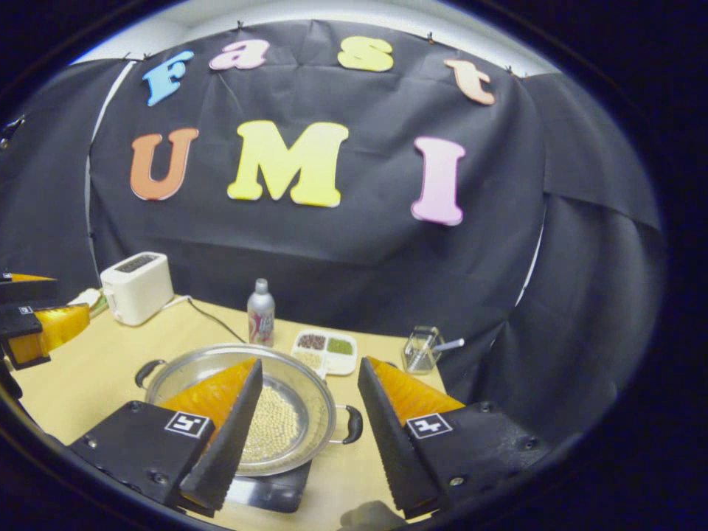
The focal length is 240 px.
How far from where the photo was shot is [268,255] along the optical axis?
73.1 centimetres

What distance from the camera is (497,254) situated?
723 mm

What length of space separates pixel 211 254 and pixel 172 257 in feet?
0.601

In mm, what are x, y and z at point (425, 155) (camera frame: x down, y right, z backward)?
(-384, 241, -645)

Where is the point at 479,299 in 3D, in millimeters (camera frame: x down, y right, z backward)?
(131, 463, -774)

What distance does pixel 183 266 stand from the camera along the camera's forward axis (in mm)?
719

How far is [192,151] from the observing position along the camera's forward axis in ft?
1.944

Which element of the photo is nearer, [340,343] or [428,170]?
[340,343]

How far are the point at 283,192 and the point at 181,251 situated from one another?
45.7cm

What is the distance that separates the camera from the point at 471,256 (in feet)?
2.396

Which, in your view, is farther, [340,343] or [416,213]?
[416,213]

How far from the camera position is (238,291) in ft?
2.506

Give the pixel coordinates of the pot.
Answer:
(300, 383)

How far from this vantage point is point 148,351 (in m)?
0.381

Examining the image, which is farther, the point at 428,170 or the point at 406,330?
the point at 406,330

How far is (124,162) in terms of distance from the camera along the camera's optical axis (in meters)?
0.536

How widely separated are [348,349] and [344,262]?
0.307 m

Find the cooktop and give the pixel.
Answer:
(271, 493)

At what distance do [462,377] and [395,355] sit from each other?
0.575 meters
